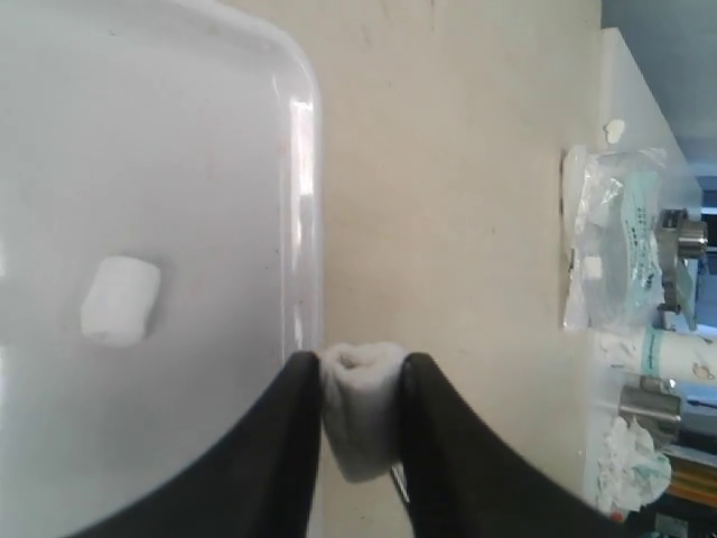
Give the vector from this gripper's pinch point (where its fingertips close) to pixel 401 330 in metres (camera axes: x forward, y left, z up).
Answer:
(0.211, -0.025, -0.020)

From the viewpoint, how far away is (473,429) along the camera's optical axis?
0.281ft

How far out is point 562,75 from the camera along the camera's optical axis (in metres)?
0.577

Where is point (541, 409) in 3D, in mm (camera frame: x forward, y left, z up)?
(560, -186, -167)

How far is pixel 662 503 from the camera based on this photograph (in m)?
1.137

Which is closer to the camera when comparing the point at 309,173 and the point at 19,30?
the point at 19,30

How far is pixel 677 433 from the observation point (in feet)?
2.920

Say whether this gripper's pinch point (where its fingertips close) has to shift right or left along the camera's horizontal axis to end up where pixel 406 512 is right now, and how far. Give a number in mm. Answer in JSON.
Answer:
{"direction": "right", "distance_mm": 29}

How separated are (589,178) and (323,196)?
0.425 m

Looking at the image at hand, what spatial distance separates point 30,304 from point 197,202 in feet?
0.214

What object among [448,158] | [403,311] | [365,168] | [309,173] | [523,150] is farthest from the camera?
[523,150]

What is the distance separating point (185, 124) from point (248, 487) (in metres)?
0.157

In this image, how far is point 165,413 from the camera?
0.647ft

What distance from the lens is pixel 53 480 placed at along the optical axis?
167 millimetres

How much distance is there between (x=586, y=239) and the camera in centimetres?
61.1

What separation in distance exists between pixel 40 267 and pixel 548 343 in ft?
1.667

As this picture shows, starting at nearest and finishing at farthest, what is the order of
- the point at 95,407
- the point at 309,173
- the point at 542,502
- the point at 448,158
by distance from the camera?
the point at 542,502, the point at 95,407, the point at 309,173, the point at 448,158

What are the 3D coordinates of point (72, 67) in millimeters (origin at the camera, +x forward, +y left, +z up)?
(167, 85, 53)

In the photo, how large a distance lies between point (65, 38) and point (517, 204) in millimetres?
391

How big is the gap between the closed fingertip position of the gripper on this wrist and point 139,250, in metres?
0.105

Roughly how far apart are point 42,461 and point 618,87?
2.557 ft

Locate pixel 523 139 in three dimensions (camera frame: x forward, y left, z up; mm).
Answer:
(491, -148, 92)

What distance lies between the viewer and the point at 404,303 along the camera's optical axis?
13.12 inches

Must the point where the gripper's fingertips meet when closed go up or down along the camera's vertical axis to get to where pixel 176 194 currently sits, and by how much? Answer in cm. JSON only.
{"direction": "up", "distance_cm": 4.9}

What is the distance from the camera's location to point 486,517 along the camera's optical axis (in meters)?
0.062

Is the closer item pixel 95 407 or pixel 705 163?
pixel 95 407

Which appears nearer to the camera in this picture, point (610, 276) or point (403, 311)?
point (403, 311)
